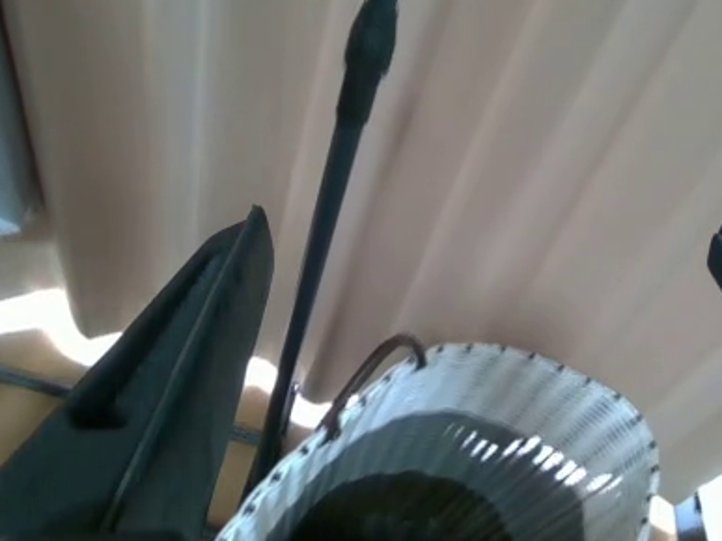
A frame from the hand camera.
In this image, the depth of the point at (96, 295) is roughly 1.043 m.
The distance from the camera to the point at (583, 254) is 0.772 m.
Of the two, the point at (338, 252) and the point at (148, 84), the farther is the point at (338, 252).
